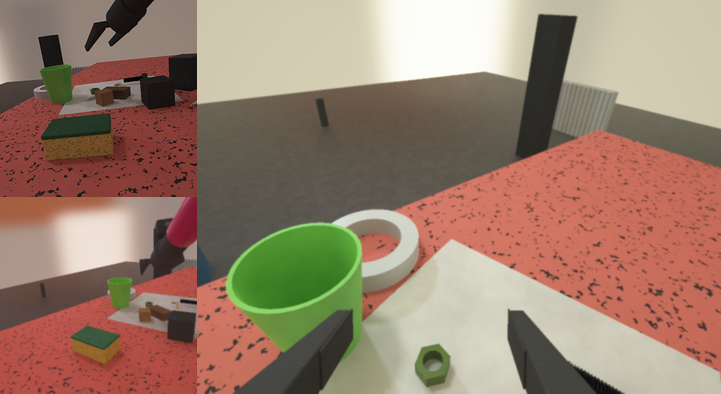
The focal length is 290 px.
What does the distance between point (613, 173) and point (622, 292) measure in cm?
30.8

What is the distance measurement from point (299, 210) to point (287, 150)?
3.128 ft

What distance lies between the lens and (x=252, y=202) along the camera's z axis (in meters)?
1.78

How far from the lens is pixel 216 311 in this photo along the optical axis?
27.6cm

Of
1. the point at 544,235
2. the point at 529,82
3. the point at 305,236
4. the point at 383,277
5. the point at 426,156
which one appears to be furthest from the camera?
the point at 426,156

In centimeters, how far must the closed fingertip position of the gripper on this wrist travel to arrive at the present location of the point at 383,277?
18.3

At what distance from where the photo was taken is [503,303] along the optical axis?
29.7 centimetres

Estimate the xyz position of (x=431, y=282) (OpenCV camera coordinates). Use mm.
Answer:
(-30, 94, 316)

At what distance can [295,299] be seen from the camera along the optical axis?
255 mm

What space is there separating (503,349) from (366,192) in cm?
180.8

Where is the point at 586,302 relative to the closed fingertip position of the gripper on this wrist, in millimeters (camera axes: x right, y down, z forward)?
(147, 54, 174)

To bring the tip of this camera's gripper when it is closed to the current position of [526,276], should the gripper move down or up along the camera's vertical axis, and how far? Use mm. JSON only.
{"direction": "down", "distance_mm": 34}

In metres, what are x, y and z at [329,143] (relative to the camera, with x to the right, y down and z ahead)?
(-1.150, -0.471, 2.563)

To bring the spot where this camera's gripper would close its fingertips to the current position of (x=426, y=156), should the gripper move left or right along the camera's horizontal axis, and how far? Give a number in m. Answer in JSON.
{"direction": "left", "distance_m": 0.268}

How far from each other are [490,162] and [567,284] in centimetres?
210.1

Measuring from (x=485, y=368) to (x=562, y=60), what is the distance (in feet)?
7.36

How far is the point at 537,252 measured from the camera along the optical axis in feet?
1.19

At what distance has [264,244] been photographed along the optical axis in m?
0.22

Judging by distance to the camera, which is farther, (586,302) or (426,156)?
(426,156)

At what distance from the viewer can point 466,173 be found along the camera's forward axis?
7.295ft

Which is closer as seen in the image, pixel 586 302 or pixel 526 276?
pixel 586 302

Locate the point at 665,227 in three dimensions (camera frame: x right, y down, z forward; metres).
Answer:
(0.300, 0.044, 0.419)

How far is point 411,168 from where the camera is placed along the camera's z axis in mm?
2242

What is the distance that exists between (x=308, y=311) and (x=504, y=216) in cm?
29.3

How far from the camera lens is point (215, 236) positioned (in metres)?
1.52

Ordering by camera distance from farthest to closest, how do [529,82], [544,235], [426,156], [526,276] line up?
1. [426,156]
2. [529,82]
3. [544,235]
4. [526,276]

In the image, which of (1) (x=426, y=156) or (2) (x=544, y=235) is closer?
(2) (x=544, y=235)
